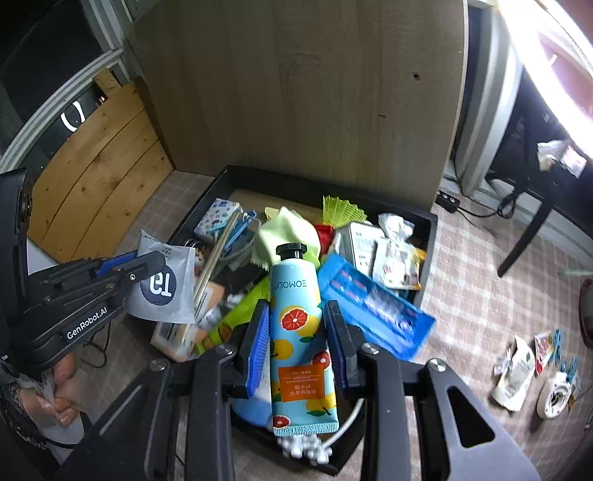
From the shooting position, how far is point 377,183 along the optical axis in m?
0.274

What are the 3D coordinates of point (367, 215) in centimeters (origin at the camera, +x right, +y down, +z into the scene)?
(9.1, -4.1, 28.9)

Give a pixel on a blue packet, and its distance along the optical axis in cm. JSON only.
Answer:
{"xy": [374, 303], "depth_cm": 19.6}

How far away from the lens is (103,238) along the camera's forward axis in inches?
14.74

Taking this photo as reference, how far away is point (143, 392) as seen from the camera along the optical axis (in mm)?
51

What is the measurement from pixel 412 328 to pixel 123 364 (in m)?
0.450

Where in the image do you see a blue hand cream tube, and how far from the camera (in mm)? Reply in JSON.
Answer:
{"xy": [297, 333], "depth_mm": 106}

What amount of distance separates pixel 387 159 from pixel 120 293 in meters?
0.302

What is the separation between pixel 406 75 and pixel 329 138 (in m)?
0.126

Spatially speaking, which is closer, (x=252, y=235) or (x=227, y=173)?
(x=252, y=235)

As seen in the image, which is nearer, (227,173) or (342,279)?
(342,279)

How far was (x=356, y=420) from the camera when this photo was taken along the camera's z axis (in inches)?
6.83

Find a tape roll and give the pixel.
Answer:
(556, 396)

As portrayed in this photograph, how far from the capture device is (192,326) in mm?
239

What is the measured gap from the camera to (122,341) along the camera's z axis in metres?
0.301

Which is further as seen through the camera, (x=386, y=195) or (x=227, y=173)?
(x=227, y=173)

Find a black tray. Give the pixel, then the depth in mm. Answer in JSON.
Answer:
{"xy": [430, 237], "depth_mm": 243}

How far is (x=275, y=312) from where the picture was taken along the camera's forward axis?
113mm

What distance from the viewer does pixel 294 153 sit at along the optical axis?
0.984 ft

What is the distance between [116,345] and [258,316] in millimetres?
407

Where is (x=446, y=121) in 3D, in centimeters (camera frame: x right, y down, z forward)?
(15.1, -12.8, 17.2)
